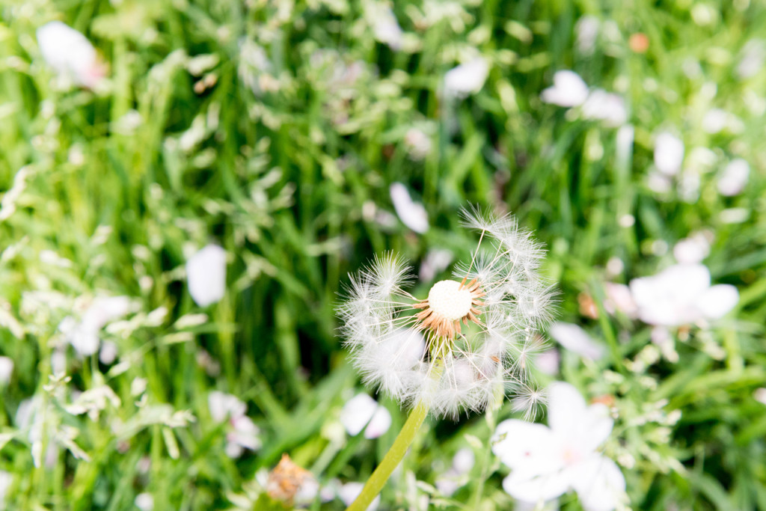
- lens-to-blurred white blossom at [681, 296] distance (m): 0.264
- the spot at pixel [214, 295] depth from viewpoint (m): 0.264
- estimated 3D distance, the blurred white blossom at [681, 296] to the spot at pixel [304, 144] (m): 0.120
